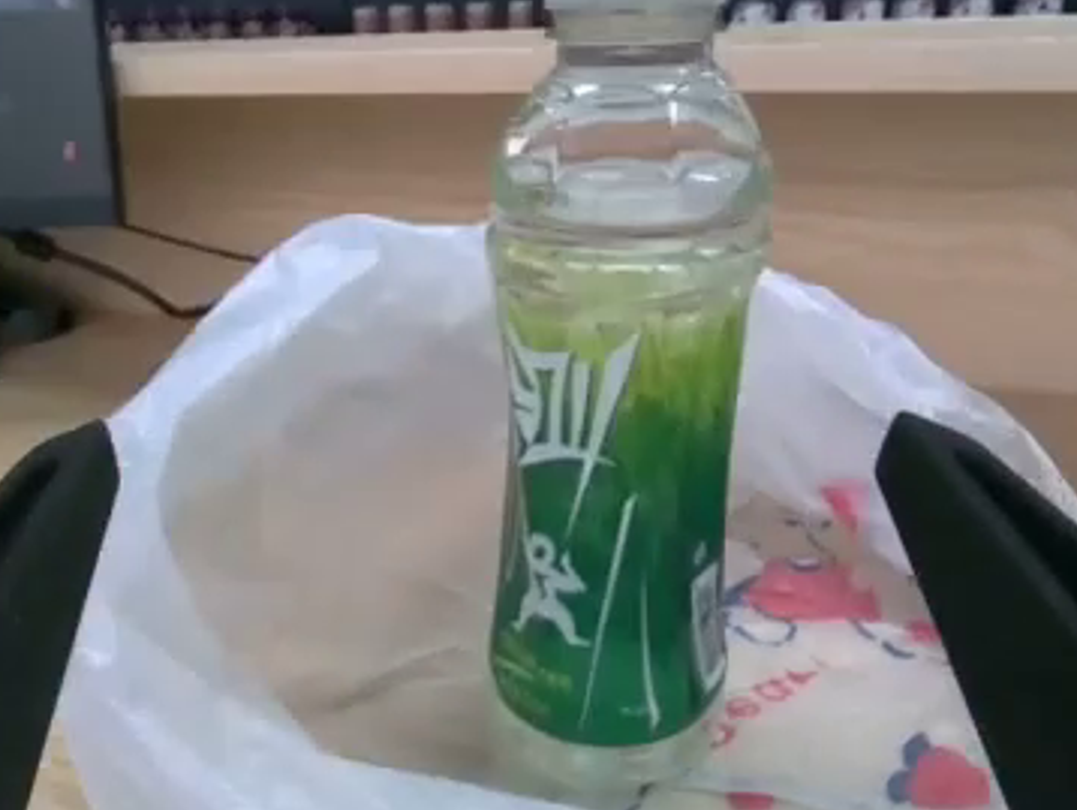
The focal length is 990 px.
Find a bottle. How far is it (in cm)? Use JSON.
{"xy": [633, 164], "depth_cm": 20.7}
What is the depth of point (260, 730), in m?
0.213
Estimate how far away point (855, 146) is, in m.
0.485
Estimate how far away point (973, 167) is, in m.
0.473
